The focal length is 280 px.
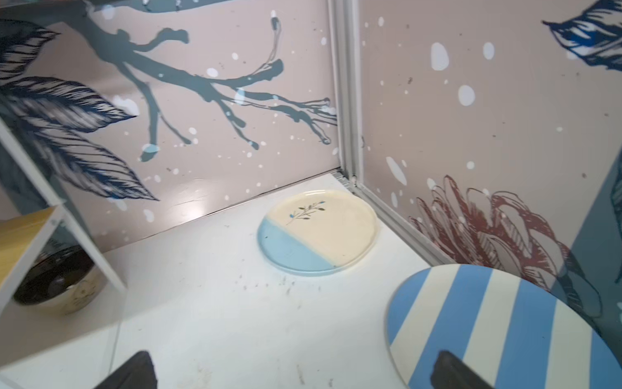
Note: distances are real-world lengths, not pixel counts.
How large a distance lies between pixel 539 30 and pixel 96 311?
0.642m

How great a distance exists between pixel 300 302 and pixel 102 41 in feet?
1.639

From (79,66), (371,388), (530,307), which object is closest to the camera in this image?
(371,388)

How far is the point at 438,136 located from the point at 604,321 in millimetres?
272

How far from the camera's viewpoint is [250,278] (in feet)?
1.394

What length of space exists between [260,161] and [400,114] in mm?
308

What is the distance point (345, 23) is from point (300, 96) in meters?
0.153

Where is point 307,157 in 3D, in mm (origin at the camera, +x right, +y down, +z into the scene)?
(-12, -83, 688)

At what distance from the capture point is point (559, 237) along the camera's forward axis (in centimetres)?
32.7

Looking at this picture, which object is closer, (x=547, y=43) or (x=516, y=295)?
(x=547, y=43)

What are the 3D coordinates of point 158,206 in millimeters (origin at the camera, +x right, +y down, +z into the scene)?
(-331, 25, 579)

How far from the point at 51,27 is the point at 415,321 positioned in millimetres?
651

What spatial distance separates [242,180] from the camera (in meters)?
0.640

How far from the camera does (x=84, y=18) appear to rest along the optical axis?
0.419 meters

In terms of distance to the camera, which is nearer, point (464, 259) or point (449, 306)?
point (449, 306)

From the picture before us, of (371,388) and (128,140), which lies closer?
(371,388)

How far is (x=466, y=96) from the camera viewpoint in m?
0.383

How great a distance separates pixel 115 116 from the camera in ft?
1.599

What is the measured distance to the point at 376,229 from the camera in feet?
1.547

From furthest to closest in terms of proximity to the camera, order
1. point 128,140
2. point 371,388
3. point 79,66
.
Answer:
point 128,140 → point 79,66 → point 371,388

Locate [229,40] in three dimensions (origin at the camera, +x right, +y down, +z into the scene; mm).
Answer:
(-155, -268, 522)

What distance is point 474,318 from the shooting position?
1.096 feet

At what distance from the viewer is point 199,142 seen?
1.863 feet
